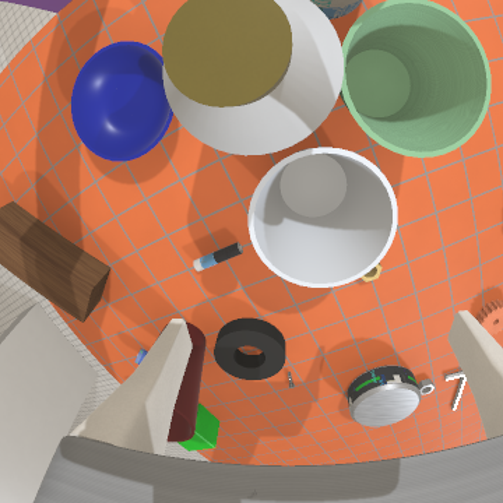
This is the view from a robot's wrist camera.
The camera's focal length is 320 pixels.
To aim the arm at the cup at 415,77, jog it 7.5 cm right and 10.1 cm up.
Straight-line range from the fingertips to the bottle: 9.3 cm.
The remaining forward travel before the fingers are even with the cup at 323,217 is 14.3 cm.
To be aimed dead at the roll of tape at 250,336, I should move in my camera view down.
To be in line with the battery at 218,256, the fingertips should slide 7.3 cm left.
